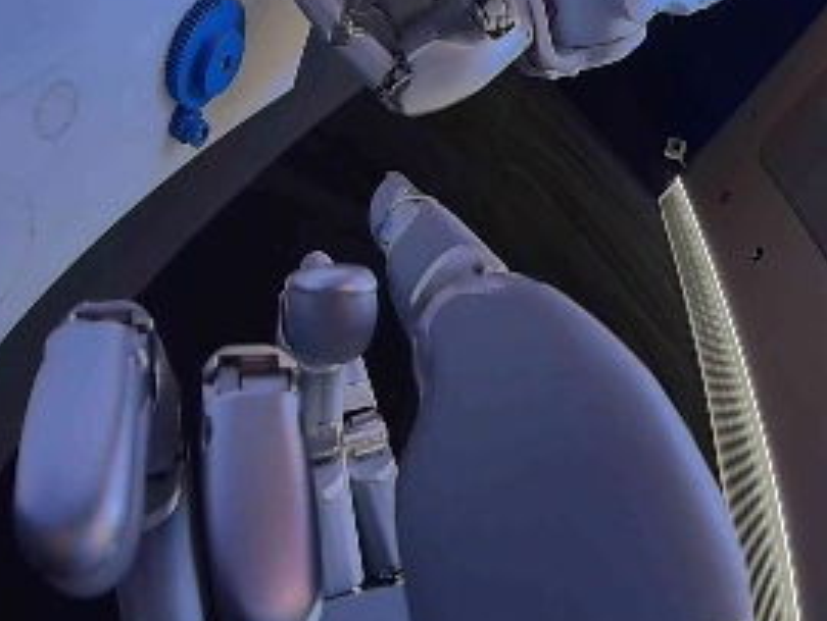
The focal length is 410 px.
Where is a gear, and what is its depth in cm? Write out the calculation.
Pixel: (203, 53)
Opposite edges: (175, 103), (235, 3)
Apparent span = sqrt((235 - 175)^2 + (103 - 3)^2) = 117 px
Actual span ≈ 5.8 cm
Distance = focal length * actual span / apparent span = 410 * 5.8 / 117 = 20.3 cm
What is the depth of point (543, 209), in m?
1.479
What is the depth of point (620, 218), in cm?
213.7
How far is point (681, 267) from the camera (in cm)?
259.7
